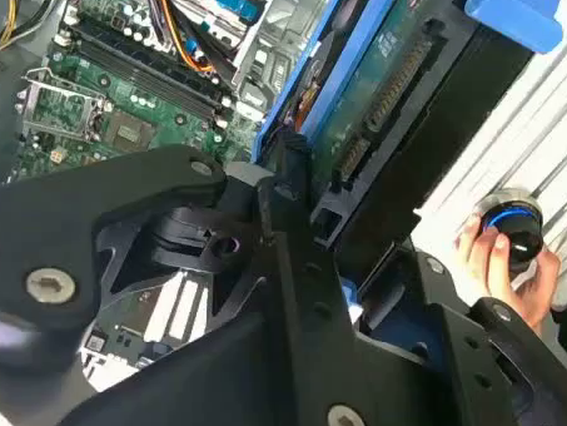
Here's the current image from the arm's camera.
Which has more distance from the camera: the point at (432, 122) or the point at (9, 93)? The point at (9, 93).
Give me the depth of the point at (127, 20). 423 millimetres.
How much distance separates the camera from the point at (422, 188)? 116 millimetres.
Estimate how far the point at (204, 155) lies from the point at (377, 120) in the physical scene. 40 millimetres.
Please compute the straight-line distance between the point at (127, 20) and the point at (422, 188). 382 millimetres.
